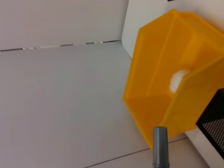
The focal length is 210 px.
Question: Not the pixel distance, the real one: how far is the pen holder at (213, 122) from the trash can at (157, 87)? Report lengths in centimetres.
Answer: 20.4 cm

Question: what's the real distance pixel (117, 23) to pixel (26, 71)
Report lengths in centimetres.
Answer: 32.8 cm

Question: Out of pixel (26, 71) and the pen holder at (213, 122), which is closer in?
Answer: The pen holder at (213, 122)

Question: In the actual world, pixel (135, 83) is how far from pixel (198, 141)? Report lengths in centimetres.
Answer: 18.3 cm

Question: In this image, is the trash can at (157, 87) over 80 cm away from the camera? (yes/no)
Answer: No

Question: I'm wondering how far pixel (40, 129) is from pixel (186, 25). Report lengths in centimetres.
Answer: 35.8 cm

Question: What's the distance from my viewpoint to pixel (186, 25)? Report lengths in centimetres.
Answer: 35.7 cm

